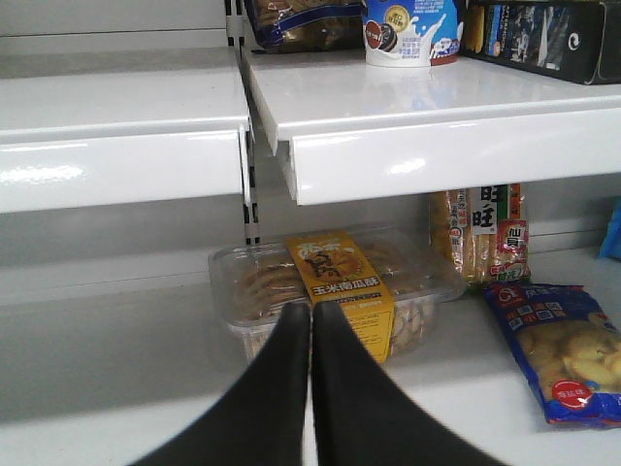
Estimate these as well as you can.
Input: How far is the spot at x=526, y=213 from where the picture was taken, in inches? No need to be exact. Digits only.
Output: 23
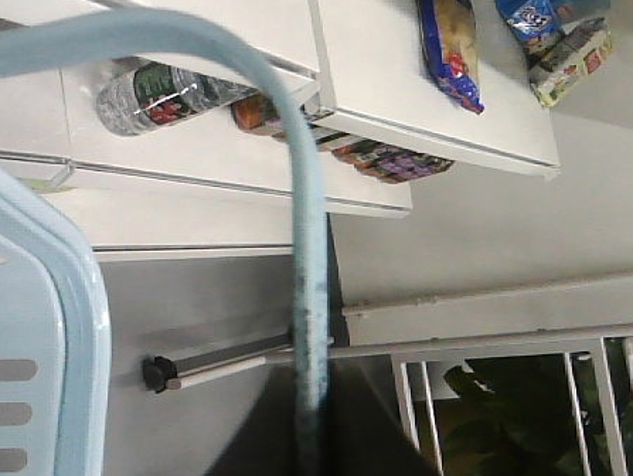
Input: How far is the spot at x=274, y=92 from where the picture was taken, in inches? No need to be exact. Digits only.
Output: 5
